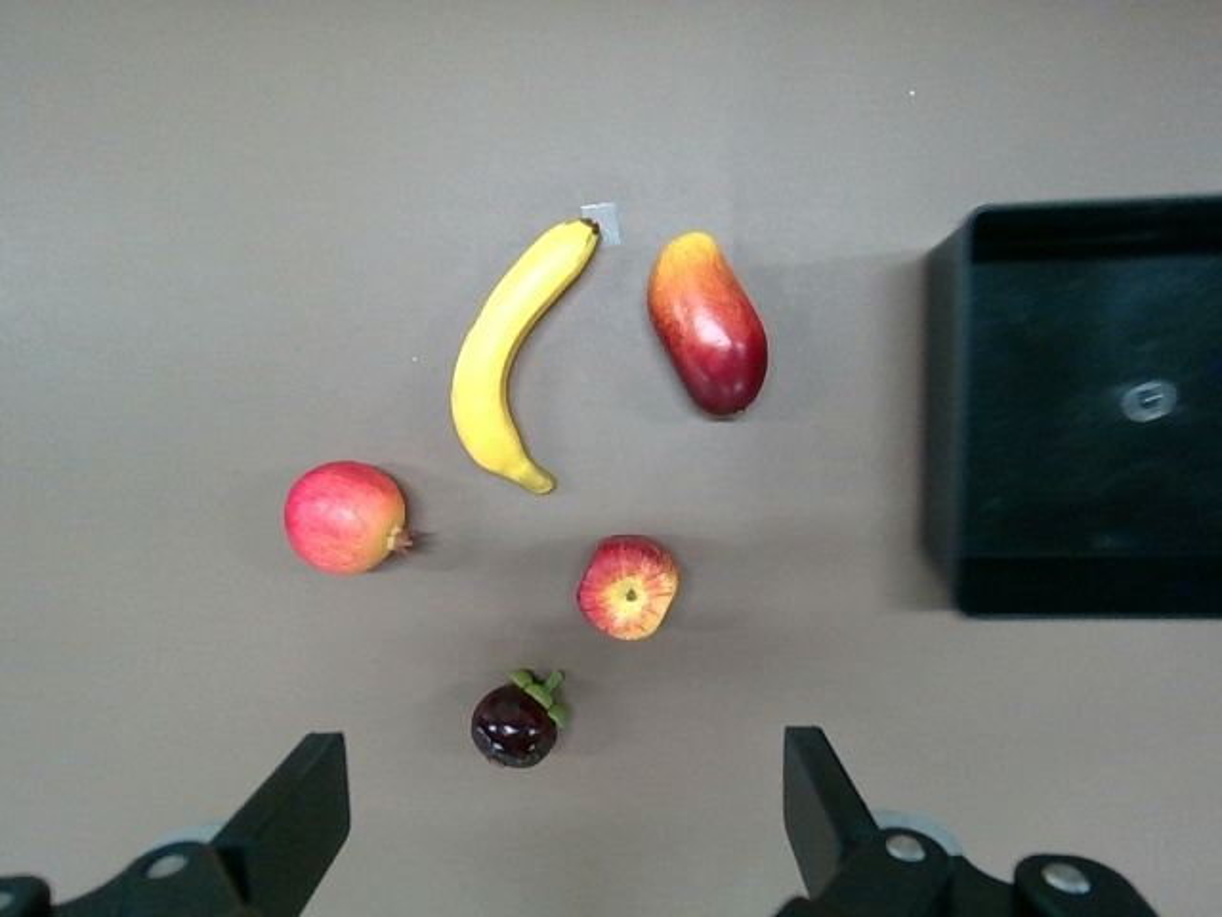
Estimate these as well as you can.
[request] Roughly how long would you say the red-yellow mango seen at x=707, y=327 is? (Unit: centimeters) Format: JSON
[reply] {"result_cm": 11.6}
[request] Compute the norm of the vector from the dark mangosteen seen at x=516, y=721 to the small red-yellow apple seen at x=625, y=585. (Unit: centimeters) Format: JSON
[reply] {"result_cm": 12.7}
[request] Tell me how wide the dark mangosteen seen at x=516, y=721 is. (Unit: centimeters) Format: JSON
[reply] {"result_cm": 6.6}
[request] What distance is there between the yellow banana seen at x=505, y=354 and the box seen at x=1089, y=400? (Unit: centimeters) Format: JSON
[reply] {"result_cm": 40.8}
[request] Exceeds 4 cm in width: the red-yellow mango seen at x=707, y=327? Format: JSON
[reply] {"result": true}
